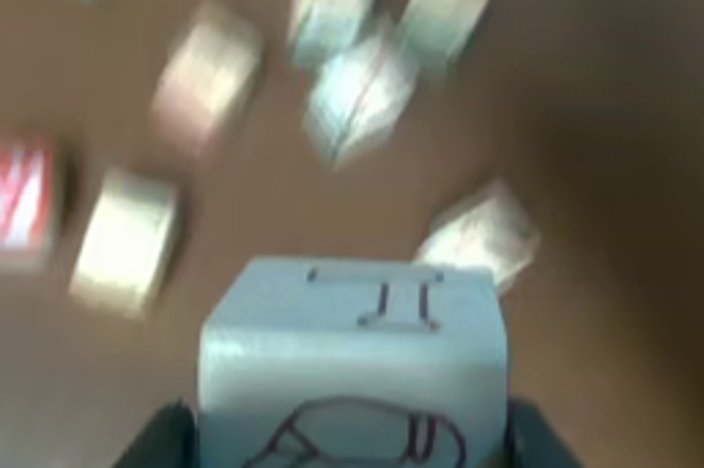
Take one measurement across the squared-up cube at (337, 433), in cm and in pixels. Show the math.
Real size ≈ 2.9 cm
Opposite edges: (201, 425), (502, 443)
Apparent size = √((502 - 201)² + (443 - 425)²) = 302 px
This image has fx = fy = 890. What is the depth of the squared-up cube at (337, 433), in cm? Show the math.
Depth = focal length · real size / apparent size = 890 · 2.9 / 302 = 8.5 cm
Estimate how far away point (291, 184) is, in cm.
38.2
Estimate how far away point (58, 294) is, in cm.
36.0
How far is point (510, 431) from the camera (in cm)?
8.7
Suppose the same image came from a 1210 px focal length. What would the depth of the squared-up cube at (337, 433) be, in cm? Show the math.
Depth = focal length · real size / apparent size = 1210 · 2.9 / 302 = 11.6 cm
